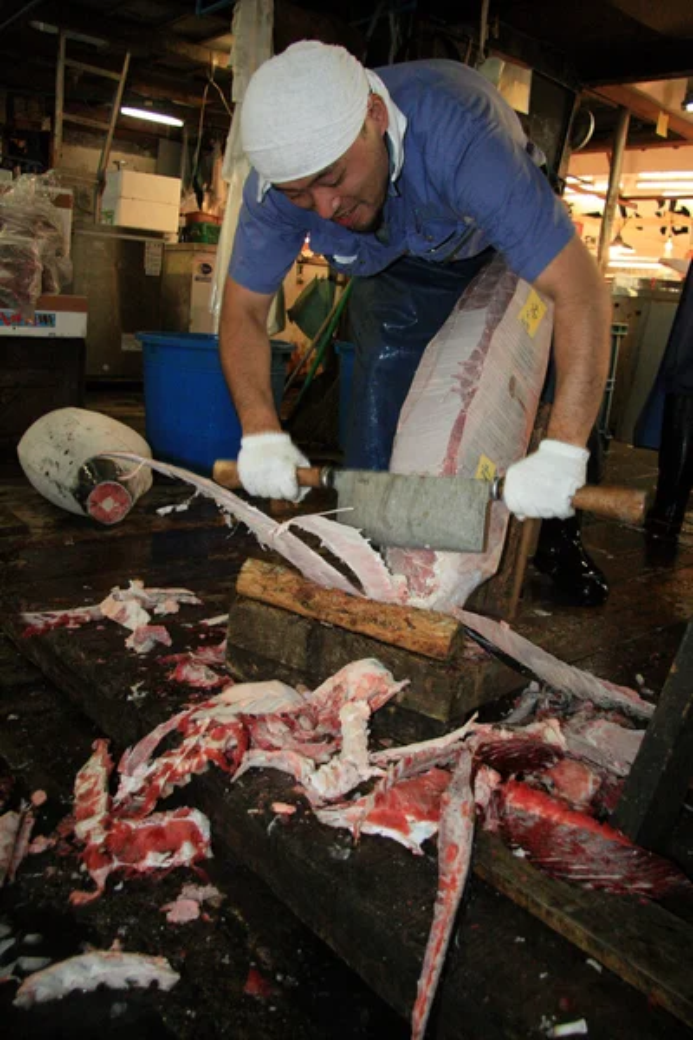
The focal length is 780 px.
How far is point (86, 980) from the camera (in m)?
1.284
